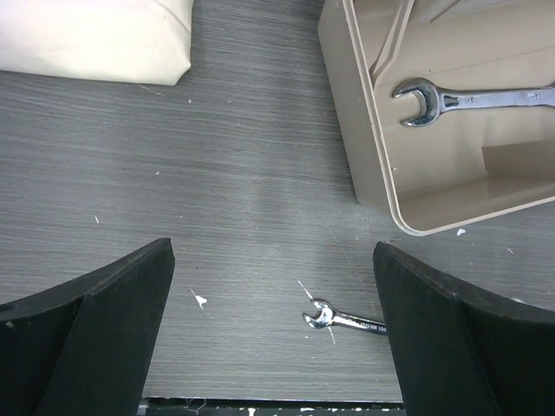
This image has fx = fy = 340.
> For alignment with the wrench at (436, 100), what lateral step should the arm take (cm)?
Approximately 16.0 cm right.
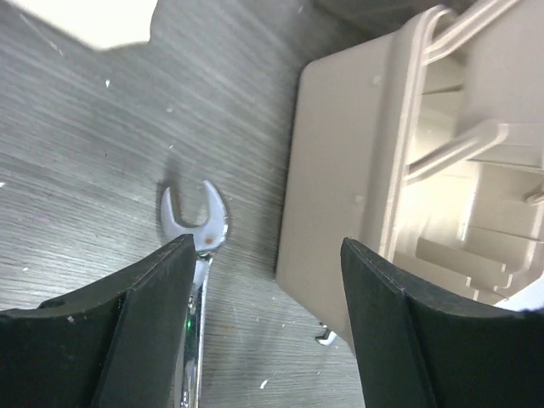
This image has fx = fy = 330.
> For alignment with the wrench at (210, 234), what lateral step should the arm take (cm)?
Approximately 4.0 cm left.
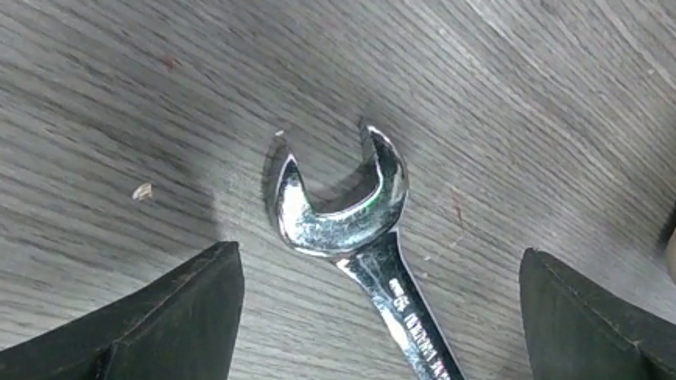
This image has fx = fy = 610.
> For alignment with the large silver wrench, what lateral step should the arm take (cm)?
Approximately 0.7 cm left.
